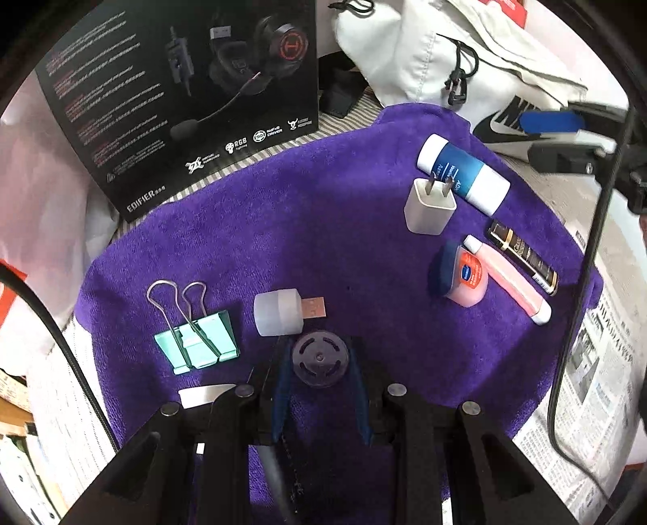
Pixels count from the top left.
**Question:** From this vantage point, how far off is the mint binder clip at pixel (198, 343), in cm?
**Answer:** Somewhere near 11.3 centimetres.

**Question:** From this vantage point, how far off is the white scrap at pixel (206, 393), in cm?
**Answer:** Somewhere near 9.2 centimetres.

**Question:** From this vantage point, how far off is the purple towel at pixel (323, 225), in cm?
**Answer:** Somewhere near 15.9 centimetres.

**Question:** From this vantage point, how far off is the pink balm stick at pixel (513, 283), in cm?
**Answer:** Somewhere near 12.8 centimetres.

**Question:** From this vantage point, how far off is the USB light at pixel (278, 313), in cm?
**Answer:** Somewhere near 11.3 centimetres.

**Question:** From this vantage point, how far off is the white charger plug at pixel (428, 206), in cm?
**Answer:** Somewhere near 13.4 centimetres.

